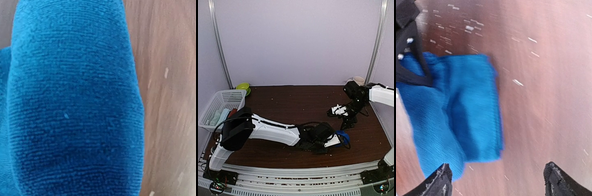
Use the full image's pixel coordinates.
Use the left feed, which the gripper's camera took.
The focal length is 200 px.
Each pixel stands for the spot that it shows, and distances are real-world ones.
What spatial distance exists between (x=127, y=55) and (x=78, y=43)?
2.2 cm

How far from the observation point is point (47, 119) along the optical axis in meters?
0.062

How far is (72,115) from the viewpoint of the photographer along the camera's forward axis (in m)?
0.063

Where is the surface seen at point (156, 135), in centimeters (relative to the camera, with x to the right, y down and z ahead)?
(3.2, 2.0, 10.3)

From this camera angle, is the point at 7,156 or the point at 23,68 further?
the point at 7,156

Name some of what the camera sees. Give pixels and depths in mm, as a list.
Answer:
- royal blue towel [74, 123]: 63 mm

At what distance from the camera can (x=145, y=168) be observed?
3.92 inches

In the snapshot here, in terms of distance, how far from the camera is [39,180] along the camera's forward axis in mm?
58

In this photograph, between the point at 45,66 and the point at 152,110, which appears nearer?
the point at 45,66

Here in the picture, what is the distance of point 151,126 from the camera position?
10.5 cm

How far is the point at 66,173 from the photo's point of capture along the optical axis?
2.28 inches

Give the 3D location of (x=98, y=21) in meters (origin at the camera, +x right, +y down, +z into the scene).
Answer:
(0.000, -0.031, 0.075)

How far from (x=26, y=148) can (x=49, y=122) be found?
0.012 metres

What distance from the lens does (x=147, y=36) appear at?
0.121 m

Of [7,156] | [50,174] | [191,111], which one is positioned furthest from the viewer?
[7,156]

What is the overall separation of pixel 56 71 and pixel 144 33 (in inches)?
3.12

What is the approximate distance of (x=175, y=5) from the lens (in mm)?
120

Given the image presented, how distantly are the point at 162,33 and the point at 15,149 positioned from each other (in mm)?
107
